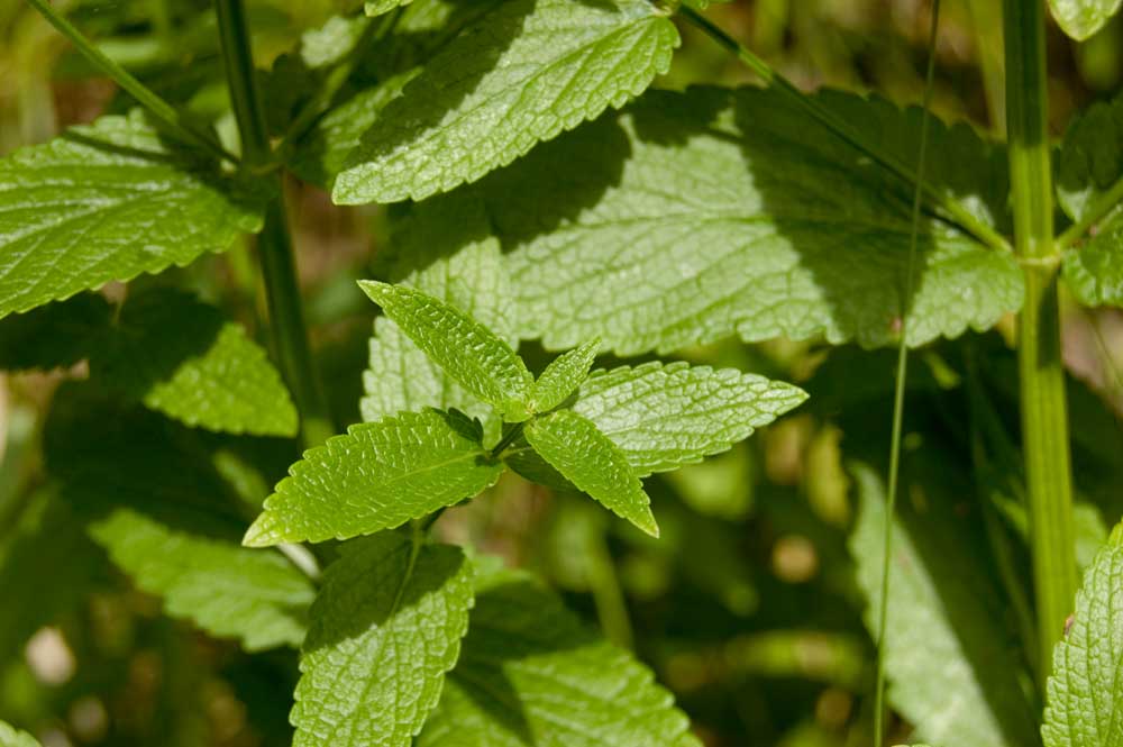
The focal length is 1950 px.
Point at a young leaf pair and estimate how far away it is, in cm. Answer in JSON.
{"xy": [531, 412], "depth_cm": 24.6}
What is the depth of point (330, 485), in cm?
23.8
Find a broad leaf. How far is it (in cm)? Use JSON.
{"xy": [743, 228], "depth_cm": 28.5}
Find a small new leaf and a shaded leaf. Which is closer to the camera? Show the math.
Small new leaf: pixel (375, 480), depth ≈ 24.1 cm
Shaded leaf: pixel (193, 366), depth ≈ 28.5 cm
Comparison: 24.1 < 28.5
Closer: small new leaf
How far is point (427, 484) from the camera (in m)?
0.24
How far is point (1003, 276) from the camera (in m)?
0.27
